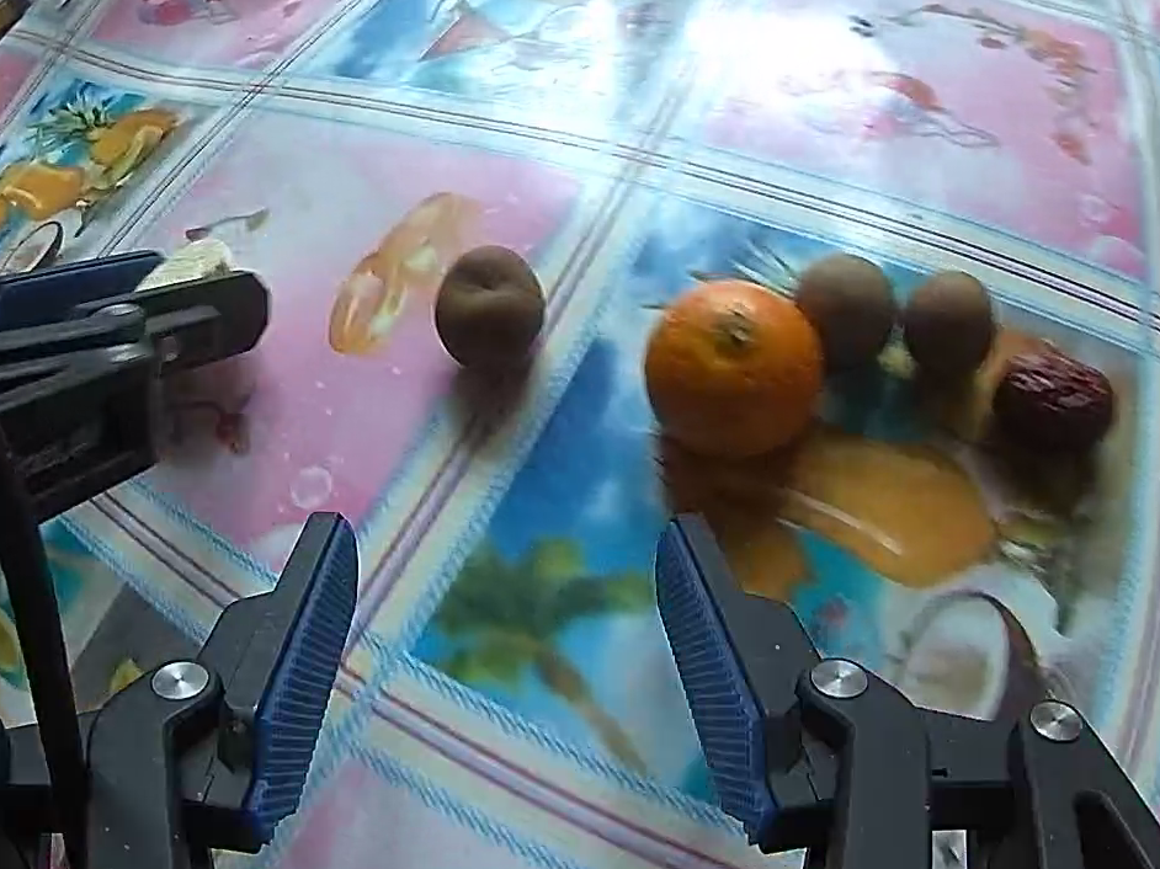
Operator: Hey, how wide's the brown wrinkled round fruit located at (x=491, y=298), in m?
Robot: Probably around 0.022 metres.
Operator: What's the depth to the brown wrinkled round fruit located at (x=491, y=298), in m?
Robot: It's roughly 0.152 metres from the lens.
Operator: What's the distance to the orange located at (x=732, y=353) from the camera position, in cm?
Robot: Roughly 12.6 centimetres.
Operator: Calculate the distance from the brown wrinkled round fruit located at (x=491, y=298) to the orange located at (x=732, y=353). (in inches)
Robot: Around 2.0 inches, point to point.
